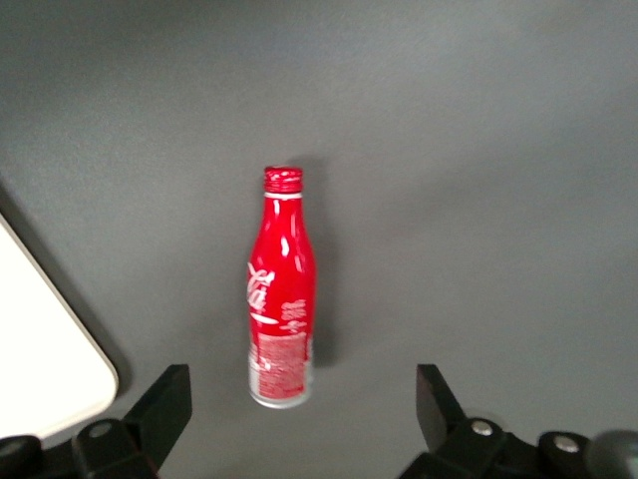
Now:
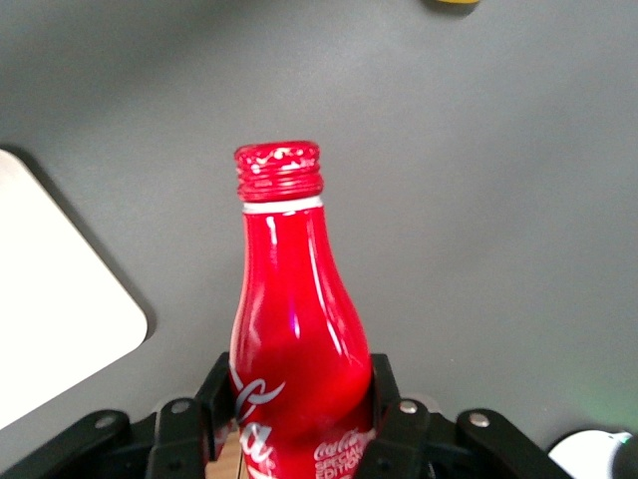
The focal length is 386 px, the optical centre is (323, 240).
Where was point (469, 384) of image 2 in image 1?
out of view
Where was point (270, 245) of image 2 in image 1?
moved
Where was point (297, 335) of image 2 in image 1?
moved
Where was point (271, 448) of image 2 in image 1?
moved
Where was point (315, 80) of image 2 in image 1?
[388, 69]
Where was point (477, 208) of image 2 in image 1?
[596, 273]
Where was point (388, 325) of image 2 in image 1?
hidden
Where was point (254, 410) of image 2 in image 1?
moved
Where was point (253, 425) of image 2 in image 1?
moved
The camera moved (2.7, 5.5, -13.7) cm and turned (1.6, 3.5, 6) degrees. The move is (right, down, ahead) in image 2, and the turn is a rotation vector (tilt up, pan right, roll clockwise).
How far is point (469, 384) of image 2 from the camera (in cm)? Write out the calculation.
In image 1: out of view, so can't triangulate
Estimated depth ≈ 53.7 cm
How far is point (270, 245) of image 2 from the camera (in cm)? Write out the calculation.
In image 1: it moved, so can't triangulate
Estimated depth ≈ 11.4 cm
